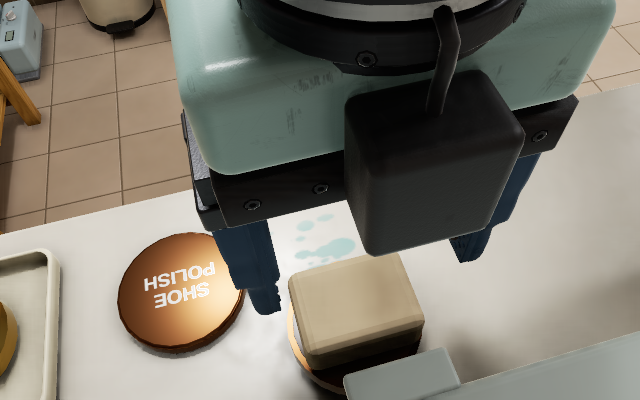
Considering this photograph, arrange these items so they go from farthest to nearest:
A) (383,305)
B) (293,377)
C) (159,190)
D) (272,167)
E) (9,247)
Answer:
(159,190) > (9,247) > (293,377) > (383,305) > (272,167)

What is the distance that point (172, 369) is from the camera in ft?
0.892

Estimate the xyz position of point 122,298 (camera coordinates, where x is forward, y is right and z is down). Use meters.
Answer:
(0.288, -0.113, 0.056)

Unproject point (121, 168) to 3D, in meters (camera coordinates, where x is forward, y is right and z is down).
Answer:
(1.445, -0.568, -0.090)

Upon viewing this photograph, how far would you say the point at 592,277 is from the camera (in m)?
0.291

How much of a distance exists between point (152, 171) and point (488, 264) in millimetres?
1277

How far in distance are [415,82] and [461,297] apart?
0.209 m

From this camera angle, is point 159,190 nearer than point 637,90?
No

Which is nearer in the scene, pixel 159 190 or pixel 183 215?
pixel 183 215

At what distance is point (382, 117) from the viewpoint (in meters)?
0.099

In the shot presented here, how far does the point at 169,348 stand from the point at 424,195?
0.698 feet

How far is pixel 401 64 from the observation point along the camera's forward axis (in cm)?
9.2

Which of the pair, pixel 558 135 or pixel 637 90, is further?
pixel 637 90

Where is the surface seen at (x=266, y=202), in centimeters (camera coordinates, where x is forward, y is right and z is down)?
(12.8, -1.4, 0.1)

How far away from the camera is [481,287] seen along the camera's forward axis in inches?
11.45

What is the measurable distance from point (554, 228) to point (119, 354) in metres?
0.265

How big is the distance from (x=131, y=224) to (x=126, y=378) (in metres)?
0.099

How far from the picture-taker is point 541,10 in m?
0.104

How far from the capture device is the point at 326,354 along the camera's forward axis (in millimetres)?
233

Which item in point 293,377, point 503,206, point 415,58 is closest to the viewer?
point 415,58

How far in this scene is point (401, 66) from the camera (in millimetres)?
93

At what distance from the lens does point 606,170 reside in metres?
0.334

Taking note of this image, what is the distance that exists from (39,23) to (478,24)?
2058mm
